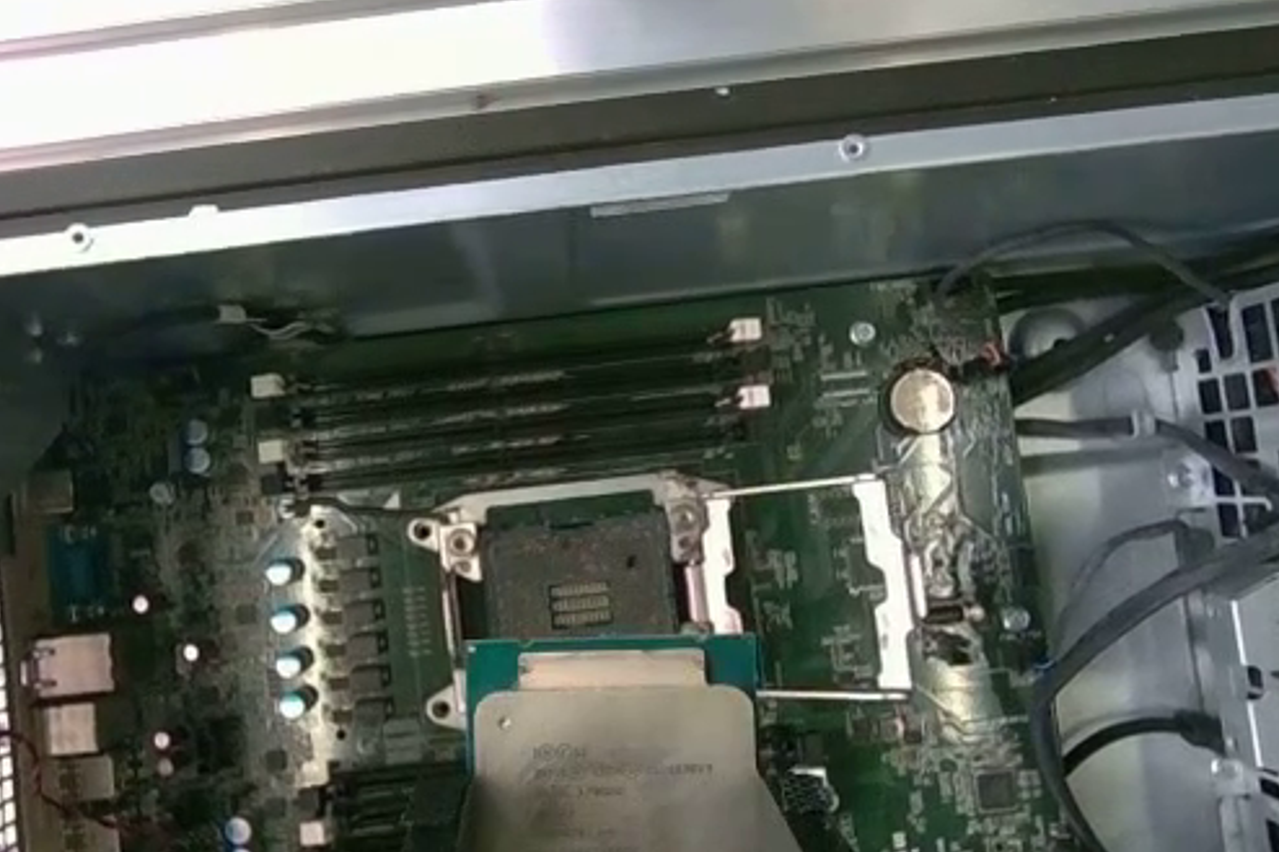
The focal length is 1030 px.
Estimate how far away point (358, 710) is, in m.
0.314
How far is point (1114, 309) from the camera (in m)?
0.340
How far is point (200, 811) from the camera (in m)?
0.317
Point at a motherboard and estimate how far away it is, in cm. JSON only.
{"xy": [286, 534], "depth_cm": 32.5}
